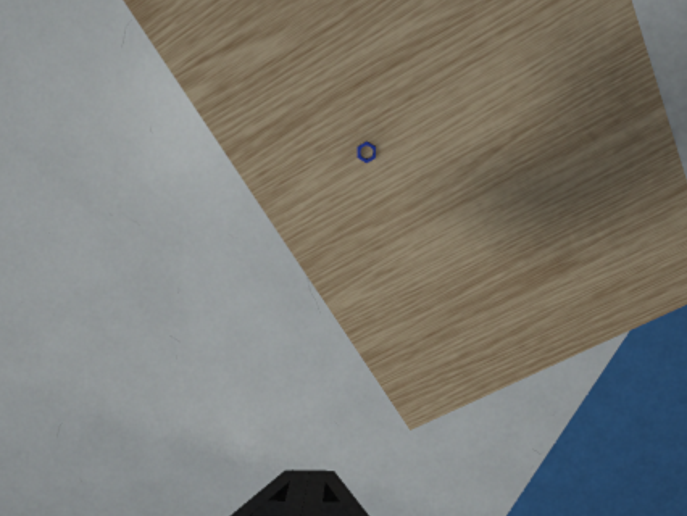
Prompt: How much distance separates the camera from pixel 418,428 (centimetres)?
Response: Roughly 40.8 centimetres.

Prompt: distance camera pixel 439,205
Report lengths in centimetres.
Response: 33.9 centimetres from the camera.

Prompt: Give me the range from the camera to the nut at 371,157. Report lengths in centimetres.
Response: Depth: 32.3 centimetres.

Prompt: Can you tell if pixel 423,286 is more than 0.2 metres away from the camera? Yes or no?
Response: Yes.

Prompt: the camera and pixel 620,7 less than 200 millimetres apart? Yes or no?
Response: No.

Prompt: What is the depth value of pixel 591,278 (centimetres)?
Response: 35.3 centimetres from the camera.

